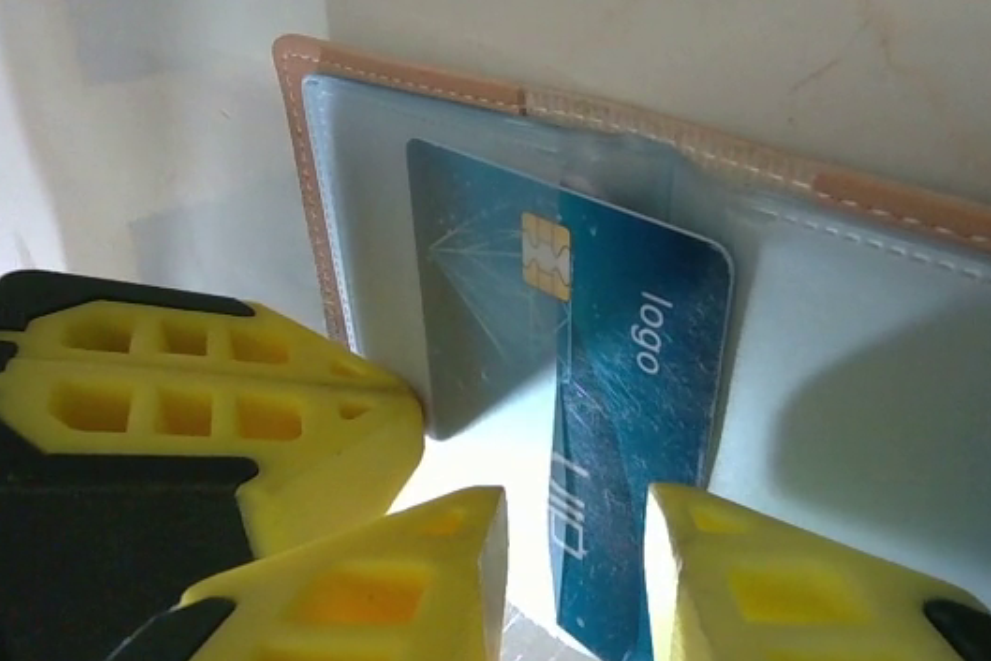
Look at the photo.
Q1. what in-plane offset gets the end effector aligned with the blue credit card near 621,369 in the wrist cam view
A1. Right by 0.006 m, up by 0.012 m.

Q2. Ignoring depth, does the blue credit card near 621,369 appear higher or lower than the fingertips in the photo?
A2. Higher.

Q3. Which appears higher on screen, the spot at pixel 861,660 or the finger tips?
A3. The finger tips.

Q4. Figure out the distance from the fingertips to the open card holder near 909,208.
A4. Around 0.055 m.

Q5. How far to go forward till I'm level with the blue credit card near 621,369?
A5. Around 0.017 m.

